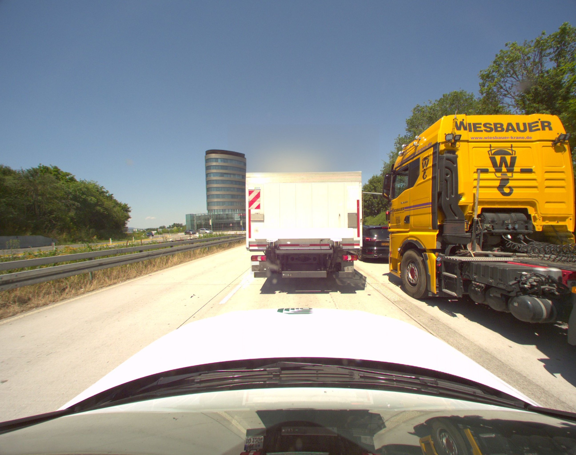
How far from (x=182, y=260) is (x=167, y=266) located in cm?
144

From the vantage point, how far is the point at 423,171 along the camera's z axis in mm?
4276

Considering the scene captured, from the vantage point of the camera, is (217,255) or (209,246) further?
(209,246)

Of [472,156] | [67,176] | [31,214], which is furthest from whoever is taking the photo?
[67,176]

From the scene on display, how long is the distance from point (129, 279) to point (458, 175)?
892cm

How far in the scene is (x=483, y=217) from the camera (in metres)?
3.97

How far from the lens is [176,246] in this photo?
37.9 feet

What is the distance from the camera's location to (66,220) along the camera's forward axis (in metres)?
27.3

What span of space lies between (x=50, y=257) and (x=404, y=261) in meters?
8.45

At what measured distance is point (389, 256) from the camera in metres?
5.76

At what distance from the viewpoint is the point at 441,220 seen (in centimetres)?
413

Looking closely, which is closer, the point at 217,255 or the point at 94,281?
the point at 94,281

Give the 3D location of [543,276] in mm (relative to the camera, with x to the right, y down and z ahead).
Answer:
(3033, 593, 2604)

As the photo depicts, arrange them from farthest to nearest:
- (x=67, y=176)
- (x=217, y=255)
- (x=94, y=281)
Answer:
1. (x=67, y=176)
2. (x=217, y=255)
3. (x=94, y=281)

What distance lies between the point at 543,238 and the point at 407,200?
104 inches

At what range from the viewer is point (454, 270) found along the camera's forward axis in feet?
11.6

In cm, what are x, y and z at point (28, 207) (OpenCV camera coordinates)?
(-2758, -194, 2256)

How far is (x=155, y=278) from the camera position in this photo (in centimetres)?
670

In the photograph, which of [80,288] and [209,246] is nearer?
[80,288]

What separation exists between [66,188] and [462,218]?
3915 centimetres

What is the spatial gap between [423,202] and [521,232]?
5.31ft

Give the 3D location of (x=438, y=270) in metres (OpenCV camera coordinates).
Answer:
(2.70, 0.80, 3.99)

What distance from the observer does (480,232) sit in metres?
3.88
